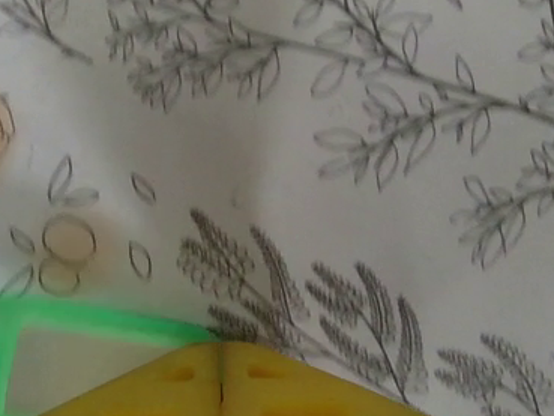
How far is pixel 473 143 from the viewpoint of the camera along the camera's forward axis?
10.0 centimetres

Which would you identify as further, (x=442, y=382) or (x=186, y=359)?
(x=442, y=382)

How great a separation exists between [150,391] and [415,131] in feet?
0.19

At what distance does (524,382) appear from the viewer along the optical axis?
0.11 m

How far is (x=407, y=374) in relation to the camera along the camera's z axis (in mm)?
106

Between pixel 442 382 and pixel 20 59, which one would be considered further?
pixel 442 382

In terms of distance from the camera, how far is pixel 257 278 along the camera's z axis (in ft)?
0.33

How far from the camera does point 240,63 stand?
0.302 feet

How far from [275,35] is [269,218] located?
0.03 m

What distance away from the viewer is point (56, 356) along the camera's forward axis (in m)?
0.10

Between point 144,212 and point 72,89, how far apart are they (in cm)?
2.3

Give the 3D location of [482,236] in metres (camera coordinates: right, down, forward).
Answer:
(0.034, 0.004, 0.103)

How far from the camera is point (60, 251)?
0.307 ft

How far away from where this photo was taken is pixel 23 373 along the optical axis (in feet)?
0.32

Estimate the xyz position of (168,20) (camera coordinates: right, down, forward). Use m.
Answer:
(-0.017, -0.030, 0.089)

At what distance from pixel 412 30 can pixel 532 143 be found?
2.8 centimetres

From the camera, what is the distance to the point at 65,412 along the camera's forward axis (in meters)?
0.07

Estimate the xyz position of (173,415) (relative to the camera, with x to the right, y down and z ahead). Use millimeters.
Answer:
(-12, 25, 71)

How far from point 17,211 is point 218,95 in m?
0.04
